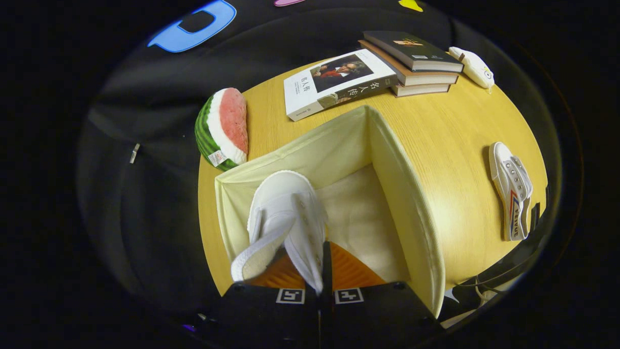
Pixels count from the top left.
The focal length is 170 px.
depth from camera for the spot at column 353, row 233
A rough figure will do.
Approximately 0.27 m.

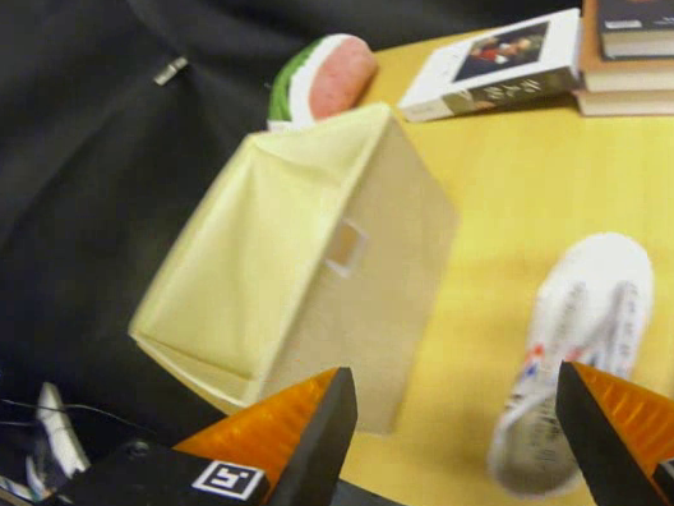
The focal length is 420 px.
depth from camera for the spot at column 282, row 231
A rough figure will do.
Approximately 0.49 m.

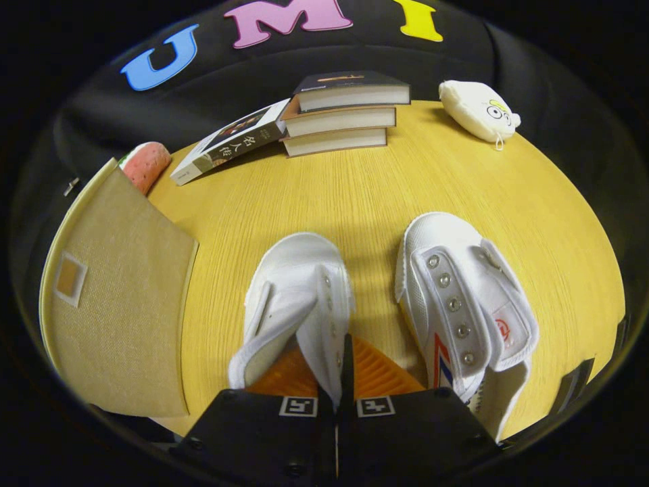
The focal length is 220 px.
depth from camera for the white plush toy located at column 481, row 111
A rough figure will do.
Approximately 0.24 m.

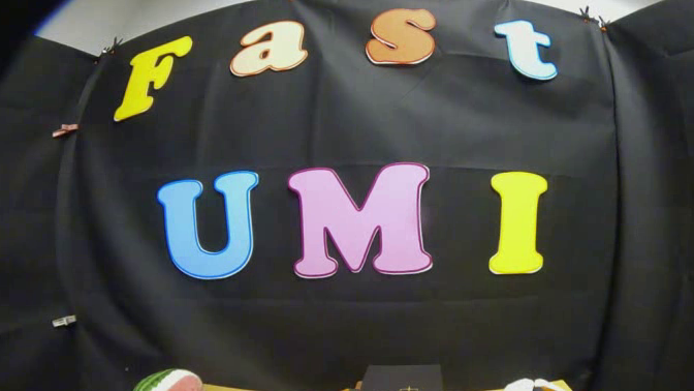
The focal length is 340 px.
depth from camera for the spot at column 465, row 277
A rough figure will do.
Approximately 0.80 m.

